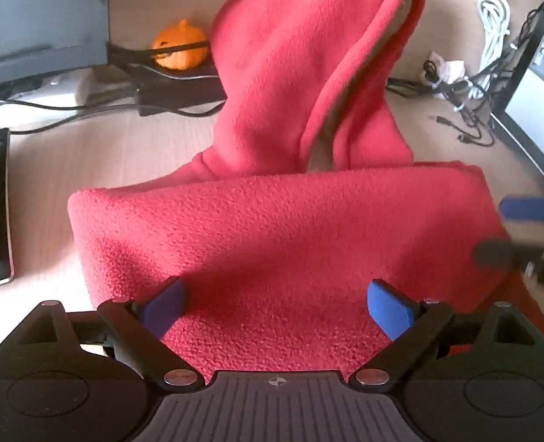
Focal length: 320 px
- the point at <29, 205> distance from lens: 20.3 cm
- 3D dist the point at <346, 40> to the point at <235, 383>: 20.9 cm
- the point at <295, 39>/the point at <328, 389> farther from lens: the point at <295, 39>
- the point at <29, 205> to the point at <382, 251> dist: 25.2 cm
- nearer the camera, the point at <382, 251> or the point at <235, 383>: the point at <235, 383>
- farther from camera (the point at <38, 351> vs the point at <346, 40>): the point at <346, 40>
